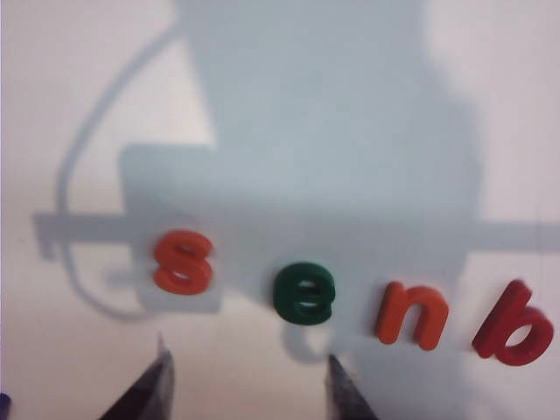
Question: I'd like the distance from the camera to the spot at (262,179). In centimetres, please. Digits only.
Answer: 13.3

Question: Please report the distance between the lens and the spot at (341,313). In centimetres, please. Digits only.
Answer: 15.0

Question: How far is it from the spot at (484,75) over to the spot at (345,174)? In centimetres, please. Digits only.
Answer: 5.1

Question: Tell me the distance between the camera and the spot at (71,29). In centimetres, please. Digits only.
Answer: 12.0

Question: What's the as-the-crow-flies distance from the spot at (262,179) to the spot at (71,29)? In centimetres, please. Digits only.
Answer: 7.3

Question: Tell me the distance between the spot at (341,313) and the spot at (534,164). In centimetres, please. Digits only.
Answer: 8.2

